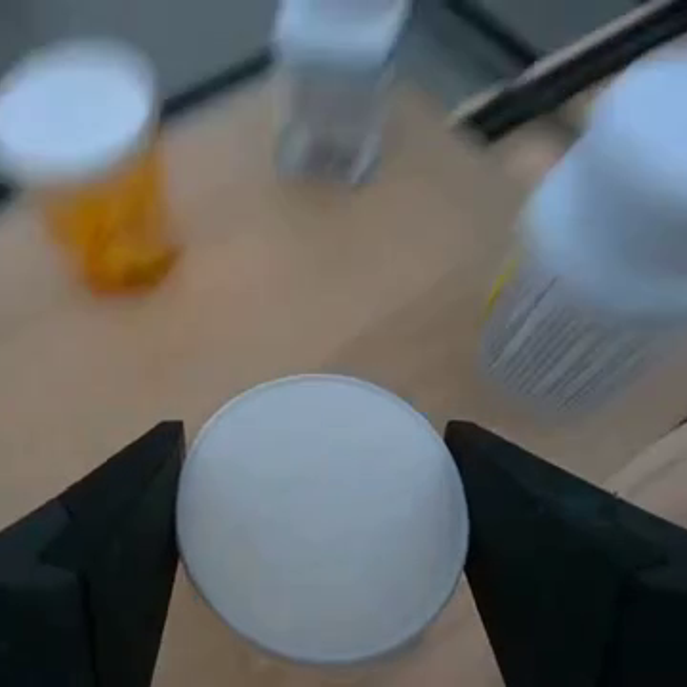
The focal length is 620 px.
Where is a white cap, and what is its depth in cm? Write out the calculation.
Pixel: (321, 508)
Edges: (178, 519), (466, 519)
Apparent span = 466 - 178 = 288 px
Real span: about 4.4 cm
Distance from the camera = focal length * real span / apparent span = 620 * 4.4 / 288 = 9.5 cm
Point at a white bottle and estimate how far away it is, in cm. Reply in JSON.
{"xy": [338, 35], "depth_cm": 17.9}
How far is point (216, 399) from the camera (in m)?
0.197
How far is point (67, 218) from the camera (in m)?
0.177
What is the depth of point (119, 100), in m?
0.166
